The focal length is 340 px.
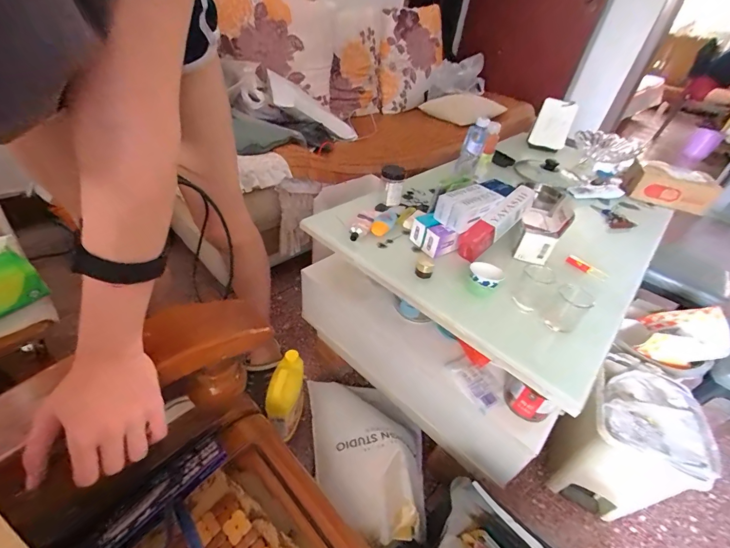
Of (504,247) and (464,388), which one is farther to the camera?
(504,247)

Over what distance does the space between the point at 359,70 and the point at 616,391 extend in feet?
5.346

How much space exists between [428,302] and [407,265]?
0.096m

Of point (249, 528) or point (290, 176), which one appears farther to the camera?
point (290, 176)

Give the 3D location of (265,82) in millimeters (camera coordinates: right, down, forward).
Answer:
(-373, -716, 1279)

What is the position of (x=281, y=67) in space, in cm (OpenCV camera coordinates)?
(-33.1, -81.9, 135.1)

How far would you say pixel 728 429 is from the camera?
0.999 m

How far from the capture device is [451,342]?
0.662m

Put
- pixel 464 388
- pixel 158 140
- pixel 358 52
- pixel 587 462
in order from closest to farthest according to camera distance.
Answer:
pixel 158 140 → pixel 464 388 → pixel 587 462 → pixel 358 52

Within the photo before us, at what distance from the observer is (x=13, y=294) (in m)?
0.489

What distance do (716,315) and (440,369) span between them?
0.774 metres

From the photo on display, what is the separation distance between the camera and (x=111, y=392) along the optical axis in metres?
0.334

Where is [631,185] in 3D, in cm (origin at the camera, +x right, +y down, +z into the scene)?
(83.9, -27.9, 107.6)

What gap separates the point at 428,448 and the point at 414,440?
0.045 metres

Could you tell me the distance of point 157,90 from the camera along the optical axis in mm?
226

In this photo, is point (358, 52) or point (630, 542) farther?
point (358, 52)

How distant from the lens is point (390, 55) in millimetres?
1706

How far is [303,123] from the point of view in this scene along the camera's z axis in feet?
4.283

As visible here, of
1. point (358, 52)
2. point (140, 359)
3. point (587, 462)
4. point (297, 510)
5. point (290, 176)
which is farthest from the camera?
point (358, 52)

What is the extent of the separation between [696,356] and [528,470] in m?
0.498

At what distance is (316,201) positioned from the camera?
1.058 m

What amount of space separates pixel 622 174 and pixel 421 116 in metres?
1.045

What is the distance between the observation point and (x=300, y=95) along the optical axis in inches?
53.67
